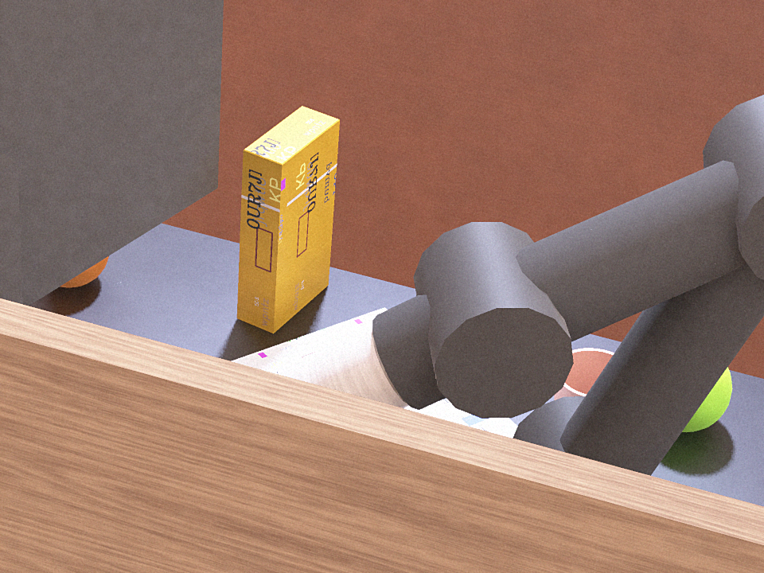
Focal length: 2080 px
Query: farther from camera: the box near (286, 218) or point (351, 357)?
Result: The box near (286, 218) is further.
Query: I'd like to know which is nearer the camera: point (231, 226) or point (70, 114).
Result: Point (70, 114) is nearer.
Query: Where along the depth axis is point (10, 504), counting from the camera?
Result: 82 cm, roughly.
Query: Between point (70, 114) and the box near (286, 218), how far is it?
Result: It comes to 26 cm.
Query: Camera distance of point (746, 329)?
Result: Approximately 138 cm.
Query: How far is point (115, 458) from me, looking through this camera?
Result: Depth: 79 cm.
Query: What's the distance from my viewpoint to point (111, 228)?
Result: Roughly 164 cm from the viewpoint.
